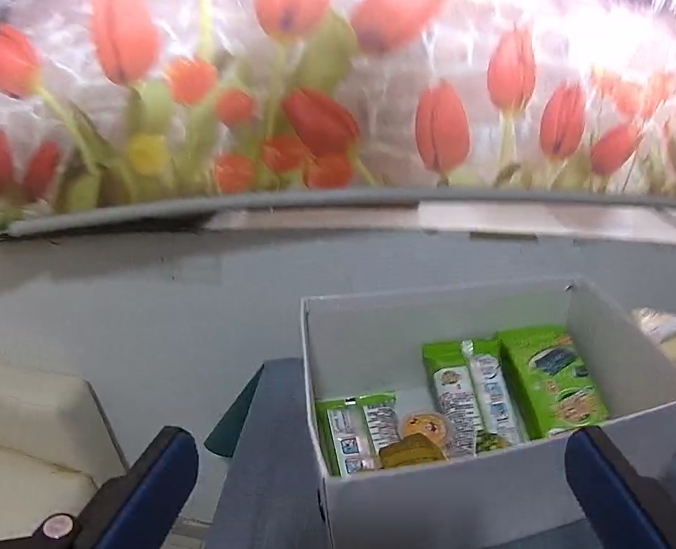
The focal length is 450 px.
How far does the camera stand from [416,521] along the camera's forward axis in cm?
24.1

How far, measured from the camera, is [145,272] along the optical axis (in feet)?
1.905

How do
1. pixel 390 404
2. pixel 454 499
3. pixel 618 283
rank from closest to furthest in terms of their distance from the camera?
1. pixel 454 499
2. pixel 390 404
3. pixel 618 283

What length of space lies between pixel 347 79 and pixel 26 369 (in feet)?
2.415

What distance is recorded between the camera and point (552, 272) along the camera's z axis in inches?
20.57

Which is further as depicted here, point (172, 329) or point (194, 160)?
point (172, 329)

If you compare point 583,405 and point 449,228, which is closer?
point 583,405

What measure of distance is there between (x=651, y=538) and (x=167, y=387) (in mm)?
705

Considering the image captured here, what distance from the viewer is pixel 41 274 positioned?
60.1 cm

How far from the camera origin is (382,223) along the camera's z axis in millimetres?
542

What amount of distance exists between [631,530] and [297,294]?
1.710ft

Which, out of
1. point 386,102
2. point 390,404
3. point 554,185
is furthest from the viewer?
point 554,185

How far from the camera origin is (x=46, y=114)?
44.0cm

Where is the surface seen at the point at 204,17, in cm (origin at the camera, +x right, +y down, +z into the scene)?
(-14.6, -27.0, 40.1)

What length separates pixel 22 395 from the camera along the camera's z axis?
61.4 centimetres

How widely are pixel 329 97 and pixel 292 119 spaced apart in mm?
45

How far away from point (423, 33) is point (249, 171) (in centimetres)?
23.6

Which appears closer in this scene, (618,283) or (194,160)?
(194,160)

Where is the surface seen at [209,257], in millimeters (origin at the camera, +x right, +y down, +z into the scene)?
(-166, -23, 564)

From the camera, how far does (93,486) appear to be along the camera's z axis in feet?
2.162

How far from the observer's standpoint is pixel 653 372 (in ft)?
0.980

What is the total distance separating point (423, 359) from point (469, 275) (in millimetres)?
160

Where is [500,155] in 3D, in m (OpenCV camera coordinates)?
(0.179, -0.136, 0.465)
